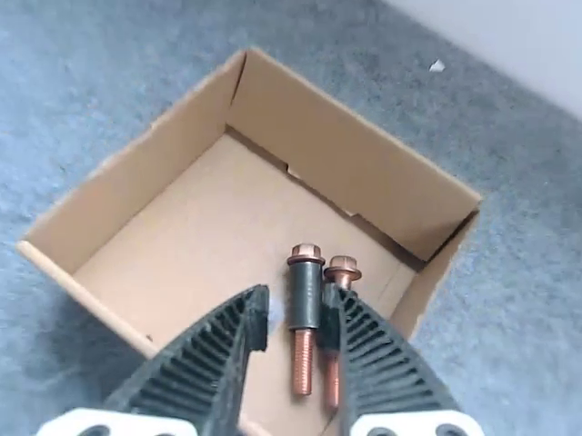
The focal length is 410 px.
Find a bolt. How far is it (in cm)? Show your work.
Location: (306, 261)
Endpoints: (306, 243), (306, 394)
Size in pixels = 394 - 243 = 151 px
Physical size: about 7.4 cm
Depth = focal length * physical size / size in pixels = 410 * 7.4 / 151 = 20.1 cm
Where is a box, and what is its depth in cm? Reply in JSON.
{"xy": [257, 165], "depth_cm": 25.6}
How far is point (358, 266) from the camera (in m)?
0.238
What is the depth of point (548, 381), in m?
0.227
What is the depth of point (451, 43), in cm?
32.4
